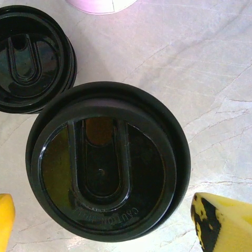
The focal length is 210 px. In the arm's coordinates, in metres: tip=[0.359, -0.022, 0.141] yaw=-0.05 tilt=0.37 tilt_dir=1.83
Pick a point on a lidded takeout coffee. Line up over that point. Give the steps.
Lidded takeout coffee: at (106, 163)
Spot straight below the gripper: (104, 196)
Offset right in the image ≈ 0.001 m
Offset up in the image ≈ 0.017 m
Image right, in the arm's axes = (cos(yaw), sin(yaw)) = (cos(-0.05), sin(-0.05)) = (0.999, -0.050)
Image up, in the arm's axes = (-sin(yaw), cos(yaw)) = (0.050, 0.999)
Move = offset right × image right + offset up × image up = 0.001 × (0.999, -0.050) + 0.017 × (0.050, 0.999) = (0.002, 0.017) m
Goal = tip + move = (0.359, -0.022) + (0.002, 0.017) = (0.361, -0.005) m
Length of the move = √(0.002² + 0.017²) = 0.017 m
Lined up before moving (within 0.02 m)? 0.017 < 0.02, so yes
